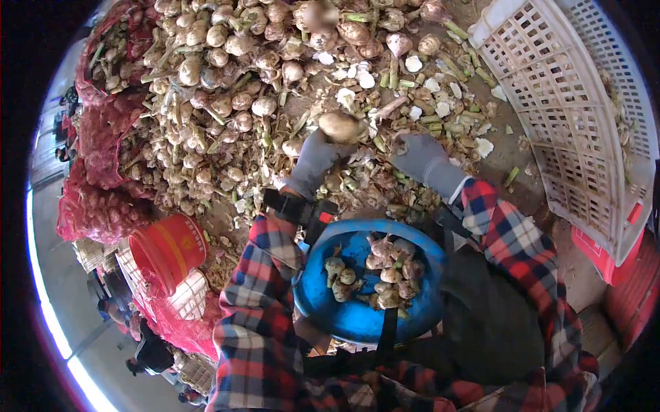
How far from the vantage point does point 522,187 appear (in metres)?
0.39

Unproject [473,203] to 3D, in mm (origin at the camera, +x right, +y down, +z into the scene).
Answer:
(159, -5, 236)

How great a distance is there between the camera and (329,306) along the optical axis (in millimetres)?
523

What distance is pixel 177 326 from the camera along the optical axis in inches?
20.85

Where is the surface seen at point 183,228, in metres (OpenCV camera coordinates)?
(-0.563, 0.071, 0.554)

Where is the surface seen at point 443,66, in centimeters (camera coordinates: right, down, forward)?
(20.1, -30.1, 34.4)

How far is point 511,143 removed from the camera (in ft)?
1.20

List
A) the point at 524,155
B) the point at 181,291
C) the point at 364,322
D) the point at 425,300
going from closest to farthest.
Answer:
the point at 524,155
the point at 425,300
the point at 364,322
the point at 181,291

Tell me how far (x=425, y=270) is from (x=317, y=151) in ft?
1.26

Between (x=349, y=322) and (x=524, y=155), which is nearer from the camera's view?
(x=524, y=155)

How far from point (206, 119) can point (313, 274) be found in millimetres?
469

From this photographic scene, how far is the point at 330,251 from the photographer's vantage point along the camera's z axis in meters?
0.52

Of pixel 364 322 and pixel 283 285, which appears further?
pixel 364 322

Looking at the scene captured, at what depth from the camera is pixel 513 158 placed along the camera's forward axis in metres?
0.37

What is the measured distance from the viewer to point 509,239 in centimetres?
22.0

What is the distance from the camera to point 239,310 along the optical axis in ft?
0.66

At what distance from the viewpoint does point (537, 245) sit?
0.626 ft

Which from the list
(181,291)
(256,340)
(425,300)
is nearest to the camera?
(256,340)

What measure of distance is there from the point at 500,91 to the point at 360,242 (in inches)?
19.76

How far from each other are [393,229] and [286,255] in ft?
0.61

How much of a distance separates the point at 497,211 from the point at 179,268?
0.79m

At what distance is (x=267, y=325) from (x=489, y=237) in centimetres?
30.0
